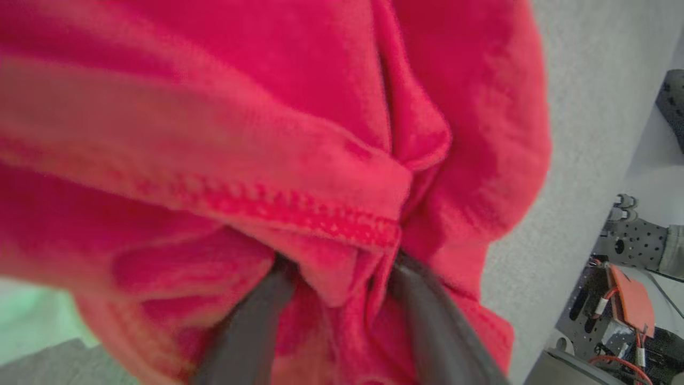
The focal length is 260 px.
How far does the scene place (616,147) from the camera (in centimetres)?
13.6

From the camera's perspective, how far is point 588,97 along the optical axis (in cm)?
12.6

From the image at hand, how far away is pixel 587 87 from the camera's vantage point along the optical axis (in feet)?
0.412

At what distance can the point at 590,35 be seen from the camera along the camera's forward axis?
0.124 m

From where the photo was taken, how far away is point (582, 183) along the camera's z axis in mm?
139

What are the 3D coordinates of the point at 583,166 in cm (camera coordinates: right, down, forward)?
(12.7, -1.0, 13.4)

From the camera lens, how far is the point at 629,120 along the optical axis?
5.42 inches

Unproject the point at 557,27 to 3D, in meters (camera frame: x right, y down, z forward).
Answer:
(0.101, -0.074, 0.118)

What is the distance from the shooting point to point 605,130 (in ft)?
0.433

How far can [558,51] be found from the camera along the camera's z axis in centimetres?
11.9

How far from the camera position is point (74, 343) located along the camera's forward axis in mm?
82
